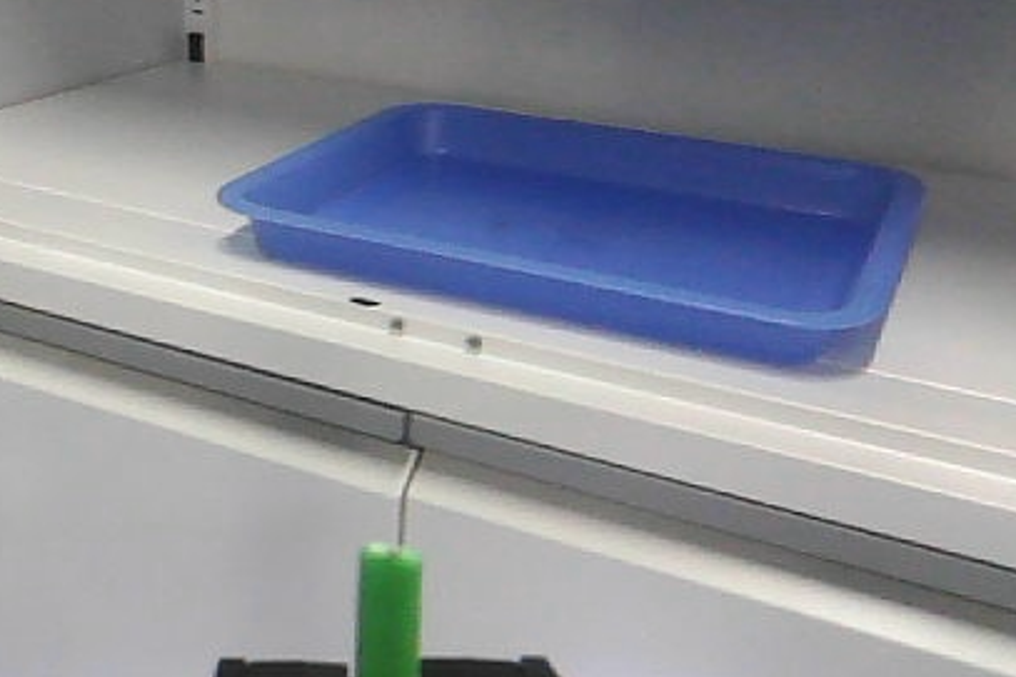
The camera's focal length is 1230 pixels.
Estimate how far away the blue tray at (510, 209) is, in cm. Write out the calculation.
Real size: about 32.4 cm
Edge pixels: (266, 167), (898, 277)
Apparent size = sqrt((898 - 266)^2 + (277 - 167)^2) = 642 px
Depth = focal length * real size / apparent size = 1230 * 32.4 / 642 = 62.1 cm
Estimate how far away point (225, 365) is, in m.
0.601
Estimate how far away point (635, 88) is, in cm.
89.2
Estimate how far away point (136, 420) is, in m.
0.630
